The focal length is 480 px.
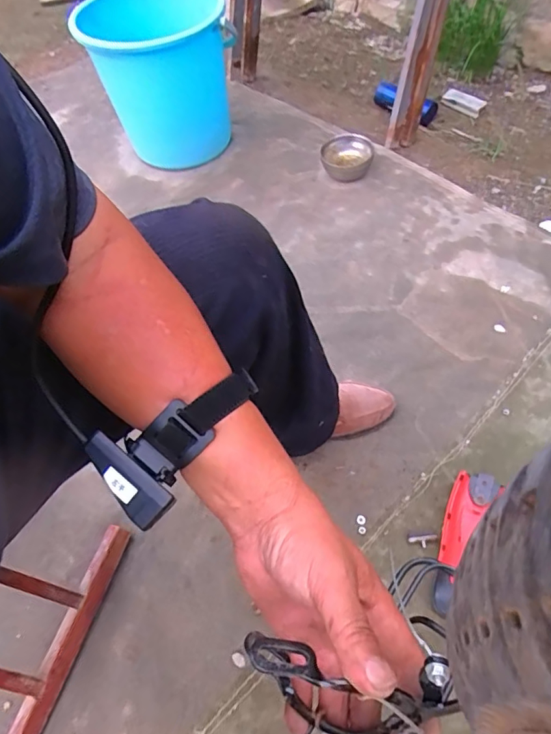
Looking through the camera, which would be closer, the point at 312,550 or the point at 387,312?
the point at 312,550

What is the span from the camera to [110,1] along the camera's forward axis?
1197 mm

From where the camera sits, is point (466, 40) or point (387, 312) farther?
point (466, 40)

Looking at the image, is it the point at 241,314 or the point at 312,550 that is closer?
the point at 312,550

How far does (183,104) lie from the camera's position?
47.18 inches

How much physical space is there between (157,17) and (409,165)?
715 millimetres

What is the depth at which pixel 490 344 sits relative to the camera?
33.92 inches

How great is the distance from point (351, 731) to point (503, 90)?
1.556 m

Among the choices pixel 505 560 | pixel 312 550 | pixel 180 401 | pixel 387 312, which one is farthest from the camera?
pixel 387 312

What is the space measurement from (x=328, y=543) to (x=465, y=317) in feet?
2.393

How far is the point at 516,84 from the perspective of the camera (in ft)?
4.420

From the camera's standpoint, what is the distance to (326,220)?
112.8cm

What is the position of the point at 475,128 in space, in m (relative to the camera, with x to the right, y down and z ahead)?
(0.535, -0.635, 1.260)

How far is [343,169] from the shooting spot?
1.172m

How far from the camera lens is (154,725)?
59.6 centimetres

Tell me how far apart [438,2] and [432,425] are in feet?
4.051

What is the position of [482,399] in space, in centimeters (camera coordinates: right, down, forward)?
(34.8, 5.5, 78.7)

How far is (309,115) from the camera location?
1405 mm

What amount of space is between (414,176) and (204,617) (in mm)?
1065

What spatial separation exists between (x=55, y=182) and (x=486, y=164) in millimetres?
1173

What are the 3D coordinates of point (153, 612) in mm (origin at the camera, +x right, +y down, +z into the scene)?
(-170, 344, 678)

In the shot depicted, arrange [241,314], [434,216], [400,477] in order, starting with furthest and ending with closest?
1. [434,216]
2. [400,477]
3. [241,314]

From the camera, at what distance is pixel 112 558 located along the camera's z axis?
70.4 centimetres
